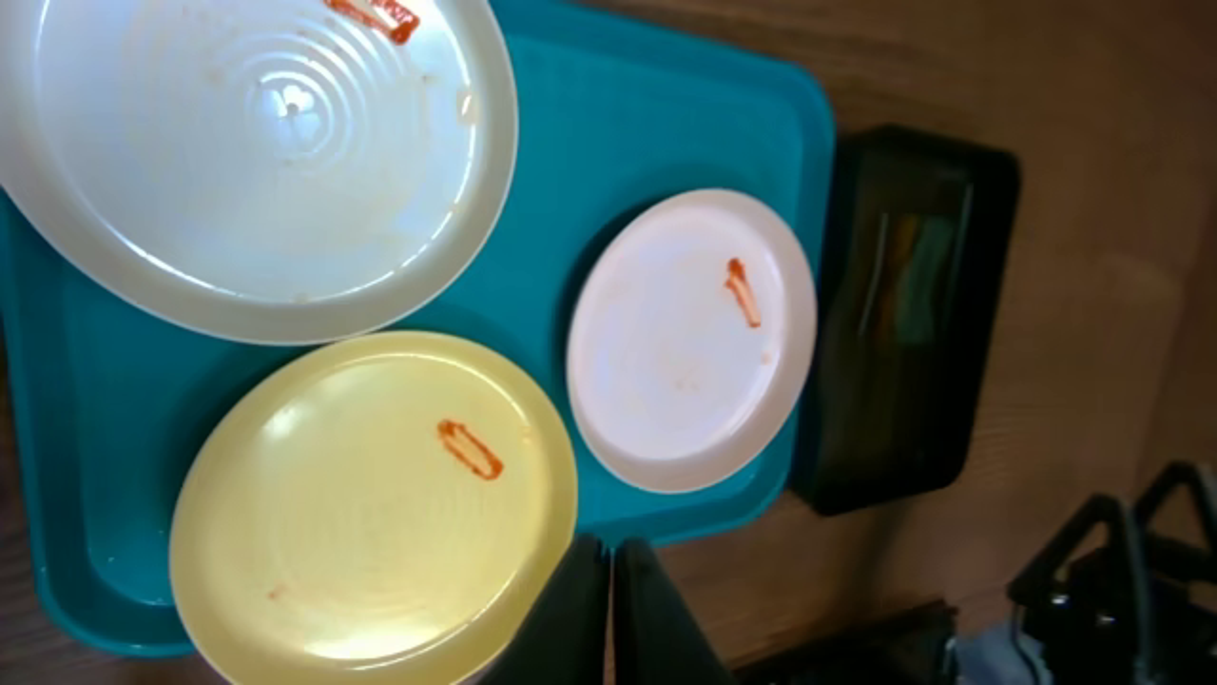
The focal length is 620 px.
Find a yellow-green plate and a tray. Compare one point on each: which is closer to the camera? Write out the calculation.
Yellow-green plate: at (371, 505), depth ~ 30.4 cm
Tray: at (647, 115), depth ~ 34.9 cm
Depths: 30.4 < 34.9
Closer to the camera: yellow-green plate
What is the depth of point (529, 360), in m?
0.344
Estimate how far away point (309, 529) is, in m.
0.290
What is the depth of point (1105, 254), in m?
0.664
